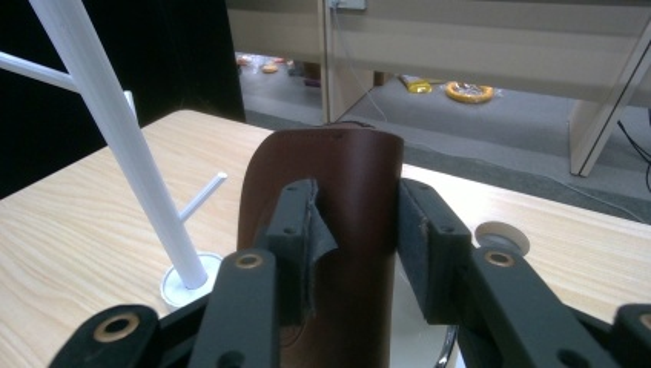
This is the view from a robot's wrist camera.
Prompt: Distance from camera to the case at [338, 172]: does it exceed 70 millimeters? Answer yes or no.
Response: Yes.

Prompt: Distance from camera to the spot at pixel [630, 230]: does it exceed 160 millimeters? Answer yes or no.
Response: Yes.

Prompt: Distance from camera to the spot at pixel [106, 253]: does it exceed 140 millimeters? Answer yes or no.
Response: Yes.

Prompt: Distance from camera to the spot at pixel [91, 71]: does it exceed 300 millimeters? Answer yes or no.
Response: No.

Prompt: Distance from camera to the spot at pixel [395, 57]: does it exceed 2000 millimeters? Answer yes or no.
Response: No.

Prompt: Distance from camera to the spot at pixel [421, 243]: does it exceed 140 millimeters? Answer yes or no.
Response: No.

